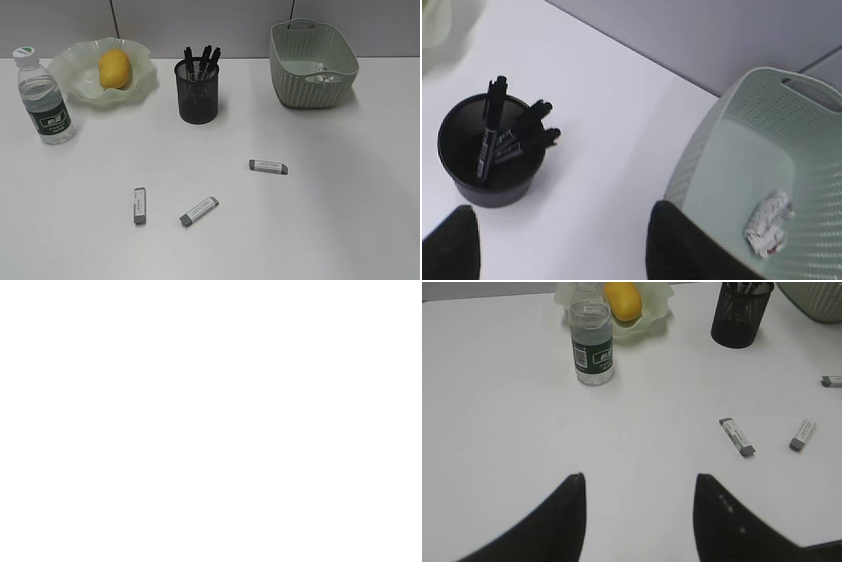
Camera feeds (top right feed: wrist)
Camera distance of the waste paper at (x=767, y=219)? (Unit: centimeters) Digits only.
43.2
How long is the waste paper at (x=767, y=219)? (Unit: centimeters) Digits only.
7.0
